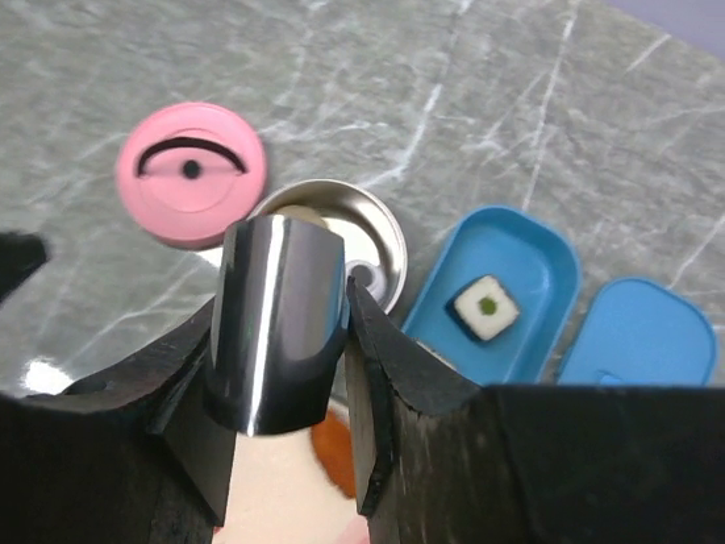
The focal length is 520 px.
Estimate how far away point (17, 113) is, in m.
0.457
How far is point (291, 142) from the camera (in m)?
0.455
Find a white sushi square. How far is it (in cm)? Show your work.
Pixel: (486, 294)
Edges: (468, 286), (503, 330)
Span in the image = √((503 - 468)² + (330 - 286)²) = 56 px
Actual span ≈ 4.2 cm
Depth = focal length × actual span / span in the image = 520 × 4.2 / 56 = 39.0 cm
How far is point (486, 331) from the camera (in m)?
0.389
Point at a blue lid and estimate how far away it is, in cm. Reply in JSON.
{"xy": [644, 336], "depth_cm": 40.8}
